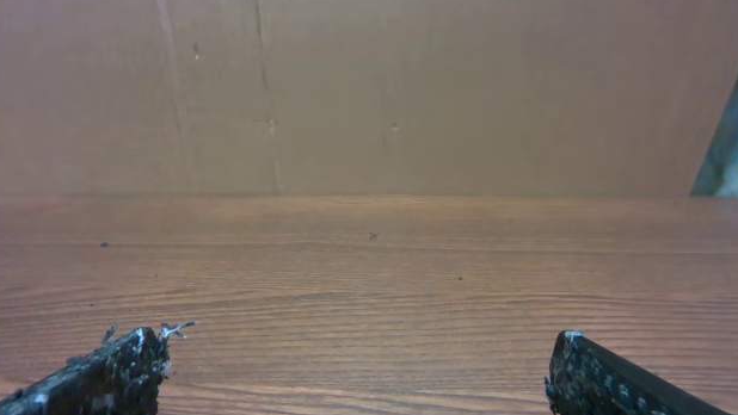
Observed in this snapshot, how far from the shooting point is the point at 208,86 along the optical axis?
1.898ft

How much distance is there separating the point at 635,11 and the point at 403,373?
54.7cm

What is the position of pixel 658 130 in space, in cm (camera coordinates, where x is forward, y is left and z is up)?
(57.4, -42.9, 11.4)

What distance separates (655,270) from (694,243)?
10.0 cm

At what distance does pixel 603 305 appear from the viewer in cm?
38.0

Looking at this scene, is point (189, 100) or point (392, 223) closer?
point (392, 223)

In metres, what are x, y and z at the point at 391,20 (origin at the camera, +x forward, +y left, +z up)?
(0.531, -0.030, 0.257)

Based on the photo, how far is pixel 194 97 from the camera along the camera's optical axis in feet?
1.923

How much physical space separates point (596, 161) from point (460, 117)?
22.4 centimetres

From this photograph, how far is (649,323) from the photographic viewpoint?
1.172 ft

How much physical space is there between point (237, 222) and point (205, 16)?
0.294m

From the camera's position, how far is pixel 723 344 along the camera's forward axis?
0.335m

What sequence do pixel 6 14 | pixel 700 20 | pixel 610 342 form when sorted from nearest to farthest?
1. pixel 610 342
2. pixel 700 20
3. pixel 6 14

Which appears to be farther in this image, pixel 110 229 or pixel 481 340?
pixel 110 229

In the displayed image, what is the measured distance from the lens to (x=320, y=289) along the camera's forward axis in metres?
0.413

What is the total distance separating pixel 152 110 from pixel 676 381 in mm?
709

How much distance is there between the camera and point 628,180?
0.609 meters

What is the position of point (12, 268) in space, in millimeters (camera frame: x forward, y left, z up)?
(456, 427, -74)

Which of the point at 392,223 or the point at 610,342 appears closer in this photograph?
the point at 610,342

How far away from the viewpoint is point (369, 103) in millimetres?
579

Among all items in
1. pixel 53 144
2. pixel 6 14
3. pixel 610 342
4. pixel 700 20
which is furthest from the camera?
pixel 53 144

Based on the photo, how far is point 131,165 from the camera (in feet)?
2.088
